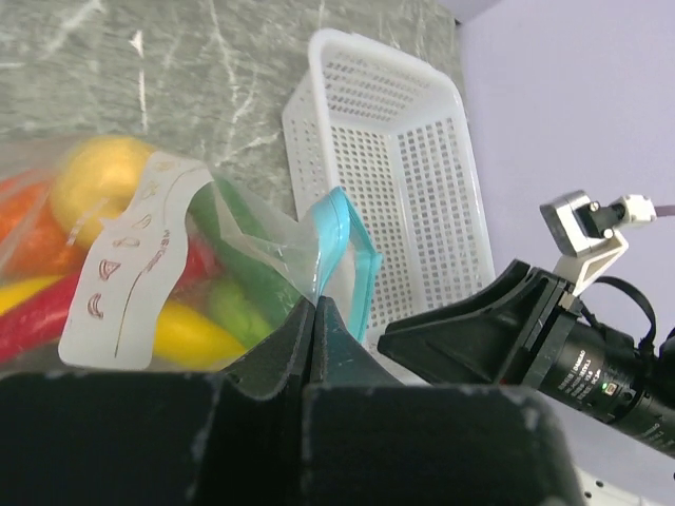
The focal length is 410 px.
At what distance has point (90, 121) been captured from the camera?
0.327 meters

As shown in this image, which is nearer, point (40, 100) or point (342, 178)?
point (40, 100)

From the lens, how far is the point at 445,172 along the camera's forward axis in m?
0.557

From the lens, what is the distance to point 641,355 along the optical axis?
25.8 cm

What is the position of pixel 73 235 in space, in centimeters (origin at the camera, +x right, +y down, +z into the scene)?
(-13.8, -1.1, 21.5)

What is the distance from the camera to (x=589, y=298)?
2.258 ft

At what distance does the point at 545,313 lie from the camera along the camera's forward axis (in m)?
0.248

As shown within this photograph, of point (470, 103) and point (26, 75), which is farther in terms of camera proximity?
point (470, 103)

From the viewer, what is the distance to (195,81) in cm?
39.7

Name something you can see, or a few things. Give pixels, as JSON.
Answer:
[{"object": "zipper", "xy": [343, 253]}]

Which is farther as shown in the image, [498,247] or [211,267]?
[498,247]

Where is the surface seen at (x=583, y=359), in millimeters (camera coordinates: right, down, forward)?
(153, 64, 252)

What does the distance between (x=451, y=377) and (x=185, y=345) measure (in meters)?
0.170

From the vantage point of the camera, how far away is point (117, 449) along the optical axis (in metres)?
0.030

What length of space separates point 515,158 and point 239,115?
1.811 ft

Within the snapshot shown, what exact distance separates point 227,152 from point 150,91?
8.5 cm

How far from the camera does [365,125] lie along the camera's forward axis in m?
0.553

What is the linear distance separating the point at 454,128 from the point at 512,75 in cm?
32.6
